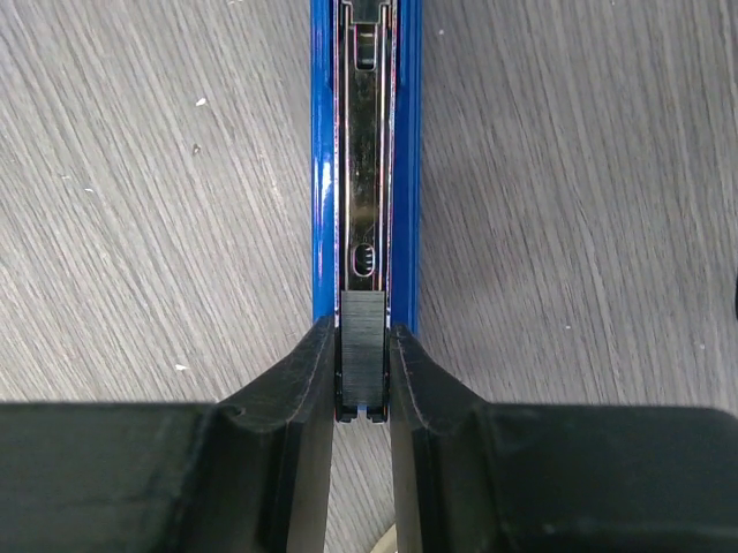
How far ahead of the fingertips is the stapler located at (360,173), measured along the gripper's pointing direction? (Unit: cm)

About 1.8 cm, forward only.

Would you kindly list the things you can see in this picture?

A blue stapler with staples, dark gripper fingers, a grey wood-grain surface, a pale curved edge at the bottom and a dark object at the right edge

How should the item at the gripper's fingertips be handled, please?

Grip its sides gently, keeping the staples in place

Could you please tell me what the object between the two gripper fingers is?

An open blue stapler

